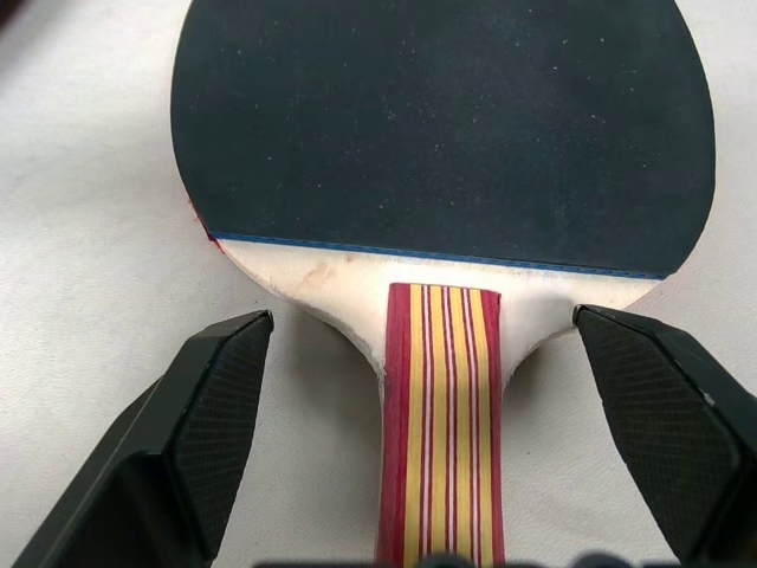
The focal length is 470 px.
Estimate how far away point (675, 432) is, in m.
0.070
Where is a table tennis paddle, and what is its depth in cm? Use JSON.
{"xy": [442, 174], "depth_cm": 11.5}
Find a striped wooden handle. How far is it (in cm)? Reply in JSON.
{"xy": [442, 385], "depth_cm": 9.3}
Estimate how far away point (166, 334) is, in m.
0.124
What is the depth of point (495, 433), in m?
0.092
